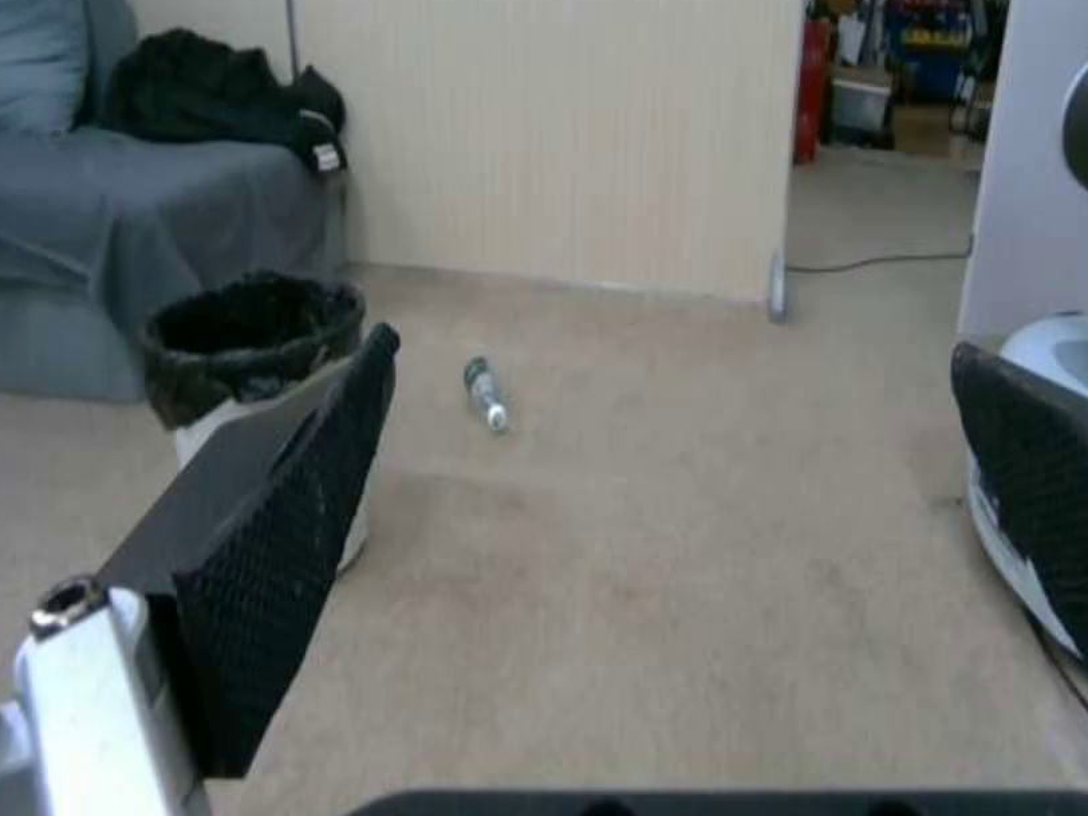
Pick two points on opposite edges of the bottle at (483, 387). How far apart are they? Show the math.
Physical span ≈ 13.8 cm
Edges: (472, 360), (501, 432)
Apparent span = sqrt((501 - 472)^2 + (432 - 360)^2) = 78 px
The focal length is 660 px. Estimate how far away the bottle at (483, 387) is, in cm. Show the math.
Distance from the camera = focal length * physical span / apparent span = 660 * 13.8 / 78 = 116.8 cm
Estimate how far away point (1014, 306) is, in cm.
161.8
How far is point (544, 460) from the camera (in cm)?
110.4
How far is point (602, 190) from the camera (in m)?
1.761
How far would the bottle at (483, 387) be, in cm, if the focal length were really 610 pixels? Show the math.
Distance from the camera = focal length * physical span / apparent span = 610 * 13.8 / 78 = 107.9 cm
